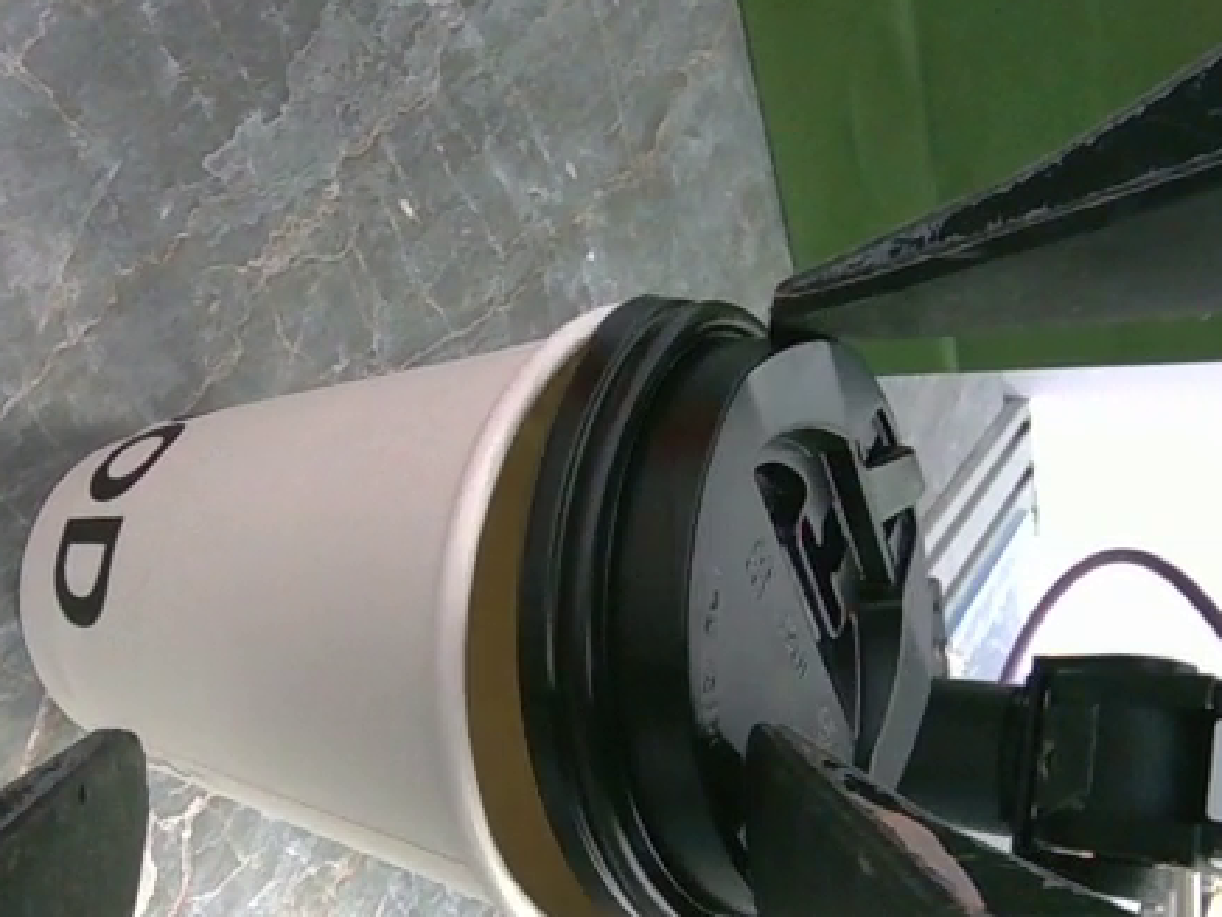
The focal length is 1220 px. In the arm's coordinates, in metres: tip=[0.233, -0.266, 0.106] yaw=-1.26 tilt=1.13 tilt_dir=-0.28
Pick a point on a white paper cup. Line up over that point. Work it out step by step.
White paper cup: at (273, 553)
Where the gripper would land: (437, 757)
Offset right in the picture ~ -0.006 m
Offset up in the picture ~ 0.025 m
Picture right, in the arm's axes = (cos(yaw), sin(yaw)) = (cos(-1.26), sin(-1.26)) = (0.306, -0.952)
Picture up, in the arm's axes = (-sin(yaw), cos(yaw)) = (0.952, 0.306)
Move = offset right * picture right + offset up * picture up = -0.006 * (0.306, -0.952) + 0.025 * (0.952, 0.306) = (0.022, 0.013) m
Target = tip + move = (0.233, -0.266) + (0.022, 0.013) = (0.255, -0.253) m
Distance to move = sqrt(0.022**2 + 0.013**2) = 0.026 m
Lined up to begin with (within 0.02 m)? 0.026 >= 0.02, so no
